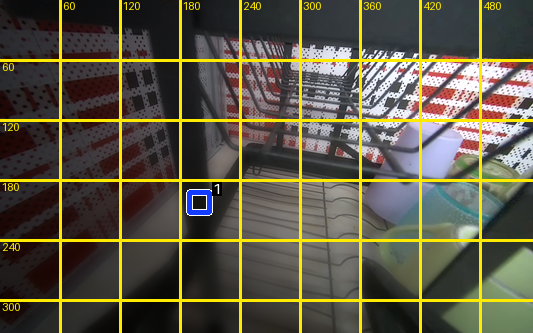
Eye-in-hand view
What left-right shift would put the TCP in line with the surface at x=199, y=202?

27 mm left.

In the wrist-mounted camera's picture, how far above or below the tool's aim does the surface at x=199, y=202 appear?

44 mm up.

